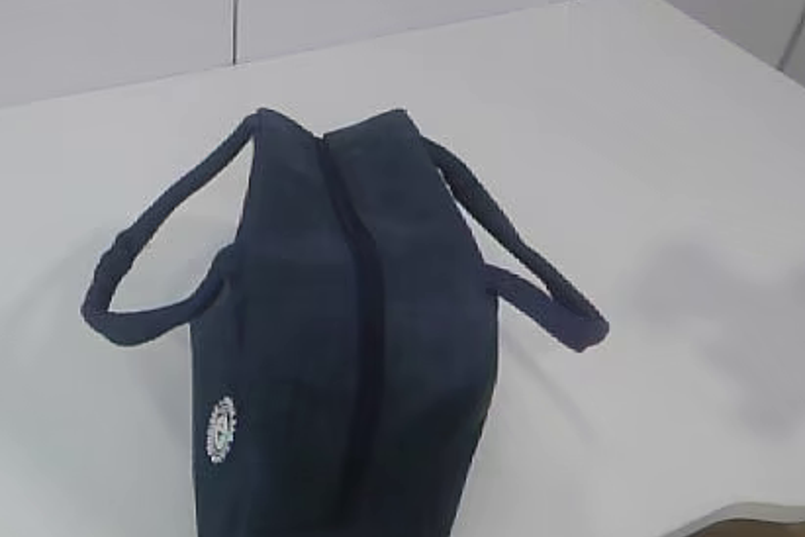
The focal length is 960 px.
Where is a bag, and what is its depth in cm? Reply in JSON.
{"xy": [341, 322], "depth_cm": 38.7}
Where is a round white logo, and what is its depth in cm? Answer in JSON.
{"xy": [220, 434], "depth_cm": 48.4}
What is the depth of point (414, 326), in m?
0.394
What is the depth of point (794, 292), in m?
0.714
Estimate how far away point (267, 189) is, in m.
0.429
